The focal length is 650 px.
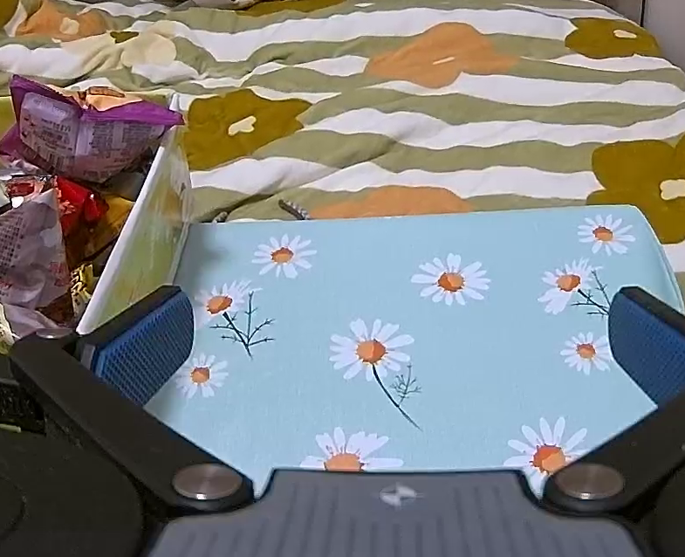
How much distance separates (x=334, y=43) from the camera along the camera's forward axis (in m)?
1.195

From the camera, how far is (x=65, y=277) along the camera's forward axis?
35.4 centimetres

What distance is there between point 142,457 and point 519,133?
0.978 metres

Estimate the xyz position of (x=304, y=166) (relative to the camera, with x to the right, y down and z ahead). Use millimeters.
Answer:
(-55, -158, 913)

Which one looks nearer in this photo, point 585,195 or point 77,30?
point 585,195

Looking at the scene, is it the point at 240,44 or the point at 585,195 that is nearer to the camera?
the point at 585,195

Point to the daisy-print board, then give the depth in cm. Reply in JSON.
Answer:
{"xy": [429, 292], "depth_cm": 51.1}

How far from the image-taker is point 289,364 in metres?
0.467

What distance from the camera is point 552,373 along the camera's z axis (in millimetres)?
449

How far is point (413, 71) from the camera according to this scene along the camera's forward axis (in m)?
1.106

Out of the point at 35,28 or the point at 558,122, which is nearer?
the point at 558,122

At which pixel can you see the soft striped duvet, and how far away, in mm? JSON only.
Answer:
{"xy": [447, 118], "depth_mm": 1005}

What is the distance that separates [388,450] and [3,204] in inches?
11.53

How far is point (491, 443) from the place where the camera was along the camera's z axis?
0.412m

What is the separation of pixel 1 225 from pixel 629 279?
46.1cm

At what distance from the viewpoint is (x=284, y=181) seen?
90.5 centimetres

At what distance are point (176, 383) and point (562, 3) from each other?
4.268 feet

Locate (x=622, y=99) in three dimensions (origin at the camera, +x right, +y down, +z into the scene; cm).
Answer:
(47.7, -29.1, 100.3)

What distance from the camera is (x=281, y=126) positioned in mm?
1005
